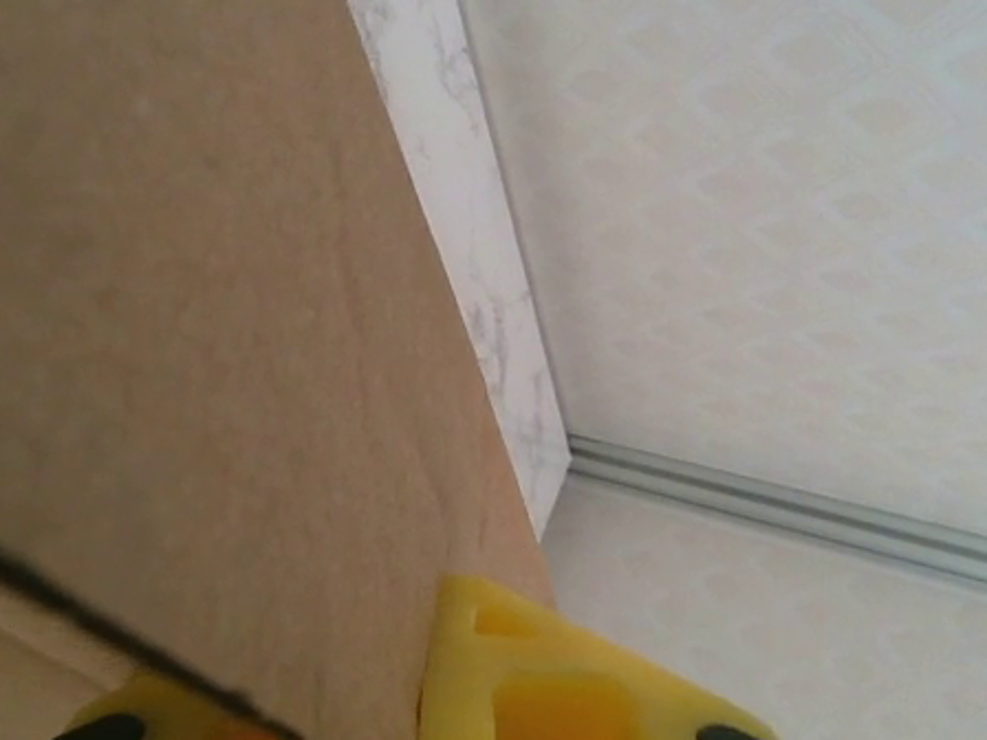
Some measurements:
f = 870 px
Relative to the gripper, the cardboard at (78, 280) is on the left.
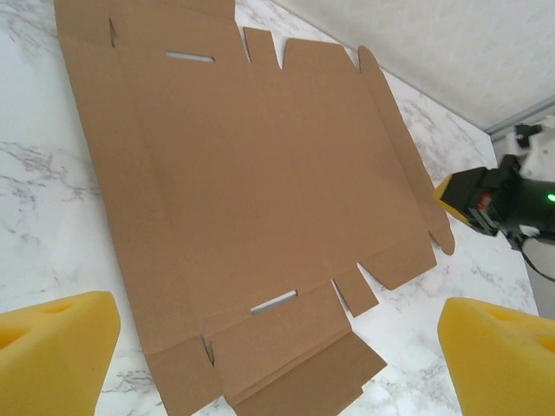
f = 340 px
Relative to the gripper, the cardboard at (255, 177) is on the left.
